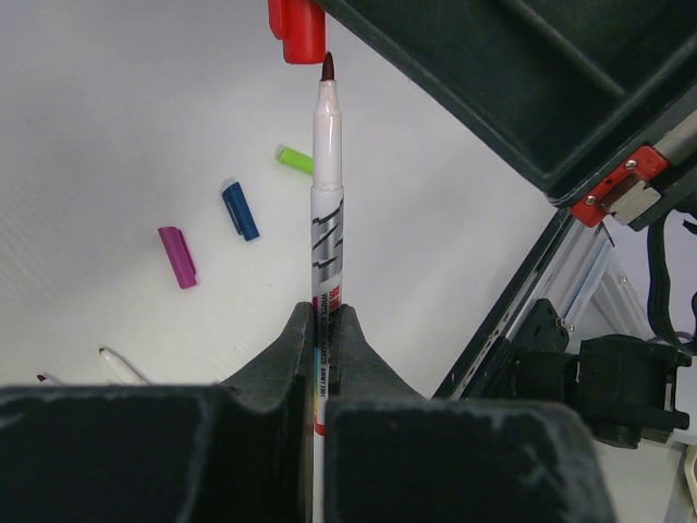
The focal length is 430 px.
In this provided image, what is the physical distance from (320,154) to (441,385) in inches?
13.02

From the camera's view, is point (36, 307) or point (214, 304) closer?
point (36, 307)

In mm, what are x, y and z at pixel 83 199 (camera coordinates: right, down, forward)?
(-159, -39, 255)

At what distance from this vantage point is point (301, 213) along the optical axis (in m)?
0.34

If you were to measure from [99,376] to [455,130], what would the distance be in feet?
1.28

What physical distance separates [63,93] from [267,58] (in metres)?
0.15

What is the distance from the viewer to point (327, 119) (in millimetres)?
114

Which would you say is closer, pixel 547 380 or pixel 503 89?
pixel 503 89

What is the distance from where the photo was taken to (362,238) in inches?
14.40

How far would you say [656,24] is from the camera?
0.08 meters

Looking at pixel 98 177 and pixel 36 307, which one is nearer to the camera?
pixel 36 307

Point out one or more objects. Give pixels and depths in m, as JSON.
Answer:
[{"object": "pen", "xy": [327, 196], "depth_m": 0.120}]

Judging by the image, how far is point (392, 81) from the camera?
0.41m

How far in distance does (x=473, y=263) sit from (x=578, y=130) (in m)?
0.36

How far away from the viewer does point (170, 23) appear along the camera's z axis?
0.30 meters

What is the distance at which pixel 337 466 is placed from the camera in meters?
0.03

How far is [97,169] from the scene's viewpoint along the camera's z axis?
10.26 inches

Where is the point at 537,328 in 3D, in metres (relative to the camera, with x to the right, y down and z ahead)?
(0.210, 0.071, 0.469)
